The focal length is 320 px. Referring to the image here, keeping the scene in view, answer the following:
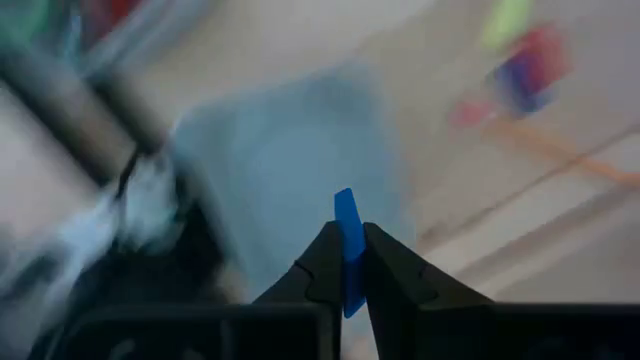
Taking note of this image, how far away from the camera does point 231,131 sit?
0.936 feet

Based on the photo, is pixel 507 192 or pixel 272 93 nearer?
pixel 272 93

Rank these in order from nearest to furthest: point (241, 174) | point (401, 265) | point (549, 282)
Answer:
point (401, 265) → point (241, 174) → point (549, 282)

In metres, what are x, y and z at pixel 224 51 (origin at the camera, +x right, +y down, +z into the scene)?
(-0.081, -0.109, 0.268)

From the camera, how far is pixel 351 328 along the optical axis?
13.66 inches

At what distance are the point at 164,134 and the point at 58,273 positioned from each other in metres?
0.157

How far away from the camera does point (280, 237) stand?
315 millimetres

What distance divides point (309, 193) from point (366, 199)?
0.178 feet

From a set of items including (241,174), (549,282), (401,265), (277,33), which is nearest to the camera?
(401,265)

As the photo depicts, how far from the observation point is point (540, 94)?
286 mm

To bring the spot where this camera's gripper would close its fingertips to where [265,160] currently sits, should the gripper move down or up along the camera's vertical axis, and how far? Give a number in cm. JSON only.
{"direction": "up", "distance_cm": 3.9}

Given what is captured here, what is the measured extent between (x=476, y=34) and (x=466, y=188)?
0.136m

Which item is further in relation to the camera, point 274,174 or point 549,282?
point 549,282

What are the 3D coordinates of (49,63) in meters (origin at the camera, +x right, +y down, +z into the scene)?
(-0.200, -0.088, 0.235)

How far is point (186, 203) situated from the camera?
0.284m

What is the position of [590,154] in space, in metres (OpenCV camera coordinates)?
(0.254, -0.027, 0.303)

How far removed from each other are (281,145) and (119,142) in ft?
0.456

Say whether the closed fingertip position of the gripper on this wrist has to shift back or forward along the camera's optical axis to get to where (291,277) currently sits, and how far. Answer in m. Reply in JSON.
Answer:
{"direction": "back", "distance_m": 0.041}

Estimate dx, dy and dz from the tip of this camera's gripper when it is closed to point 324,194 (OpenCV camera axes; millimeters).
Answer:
(-8, -8, 195)

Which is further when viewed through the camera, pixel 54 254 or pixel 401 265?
pixel 54 254

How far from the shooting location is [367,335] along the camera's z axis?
351mm

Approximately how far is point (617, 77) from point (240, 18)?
1.087ft

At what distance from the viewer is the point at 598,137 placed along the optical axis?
0.981ft

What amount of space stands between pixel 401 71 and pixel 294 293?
25.6 centimetres

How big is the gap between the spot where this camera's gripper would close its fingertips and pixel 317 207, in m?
0.199

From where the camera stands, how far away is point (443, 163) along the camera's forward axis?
301 millimetres

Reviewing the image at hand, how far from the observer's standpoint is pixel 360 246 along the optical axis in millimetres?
93
